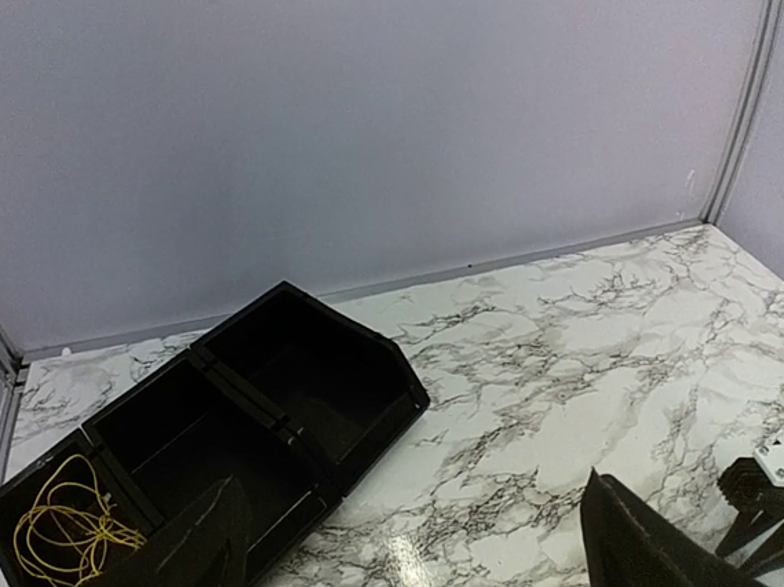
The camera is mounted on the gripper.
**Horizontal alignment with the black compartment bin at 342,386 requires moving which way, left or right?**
left

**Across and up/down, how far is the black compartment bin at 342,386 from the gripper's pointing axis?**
left by 7.0 cm, down by 20.7 cm

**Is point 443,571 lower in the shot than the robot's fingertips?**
yes

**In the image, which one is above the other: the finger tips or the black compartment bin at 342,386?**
the black compartment bin at 342,386

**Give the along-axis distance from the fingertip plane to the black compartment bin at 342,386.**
29.3 cm

